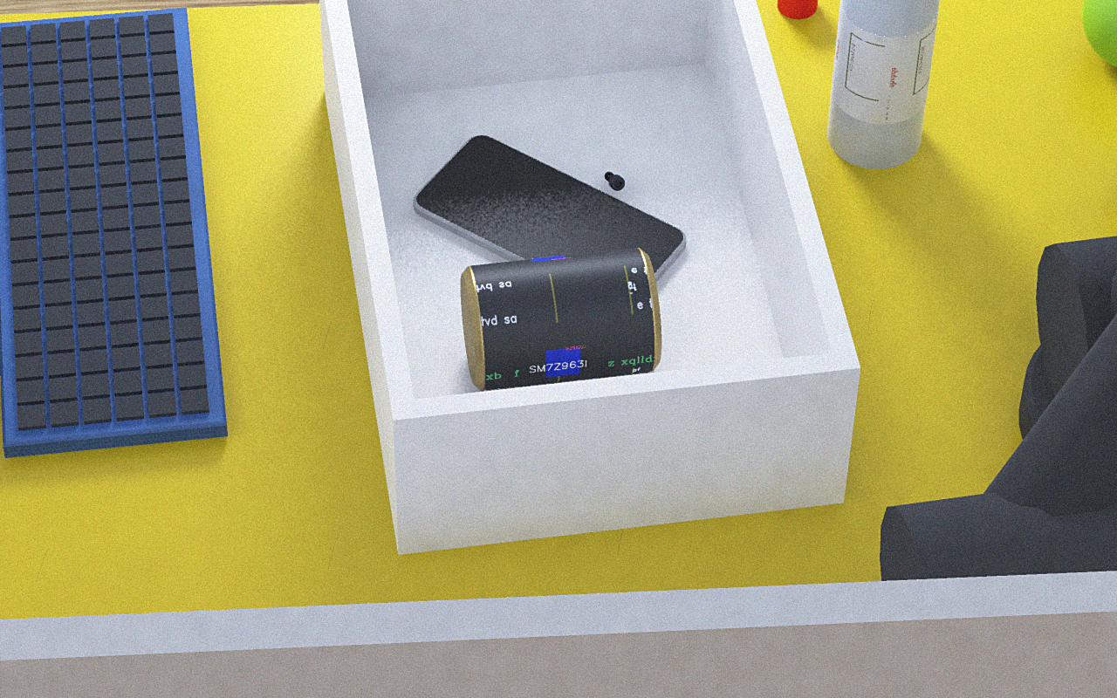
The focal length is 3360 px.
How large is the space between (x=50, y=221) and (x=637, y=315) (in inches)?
14.92

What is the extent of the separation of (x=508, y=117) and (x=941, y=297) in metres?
0.305

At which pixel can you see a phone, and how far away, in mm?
(537, 208), 2085 mm

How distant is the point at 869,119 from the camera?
2.095m

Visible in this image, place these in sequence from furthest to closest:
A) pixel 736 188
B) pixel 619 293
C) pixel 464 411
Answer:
pixel 736 188 > pixel 619 293 > pixel 464 411

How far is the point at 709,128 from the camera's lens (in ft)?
7.036

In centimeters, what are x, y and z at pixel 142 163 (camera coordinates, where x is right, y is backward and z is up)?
(-25.9, -209.8, 11.6)

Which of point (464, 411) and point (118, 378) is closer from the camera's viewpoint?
point (464, 411)

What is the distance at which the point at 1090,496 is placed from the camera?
1675 millimetres

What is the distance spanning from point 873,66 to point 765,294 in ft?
0.509

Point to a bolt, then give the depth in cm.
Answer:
(614, 181), 209.0 cm

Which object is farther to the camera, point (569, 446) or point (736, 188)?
point (736, 188)

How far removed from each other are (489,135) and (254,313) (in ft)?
0.675

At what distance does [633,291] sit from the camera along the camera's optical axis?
195.6cm

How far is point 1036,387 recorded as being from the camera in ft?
6.442

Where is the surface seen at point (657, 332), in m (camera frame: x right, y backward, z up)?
(0.058, -1.960, 0.009)

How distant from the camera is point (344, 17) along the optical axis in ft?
6.687

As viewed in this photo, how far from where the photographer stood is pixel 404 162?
2.121 meters

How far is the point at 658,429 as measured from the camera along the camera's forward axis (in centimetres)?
187.2
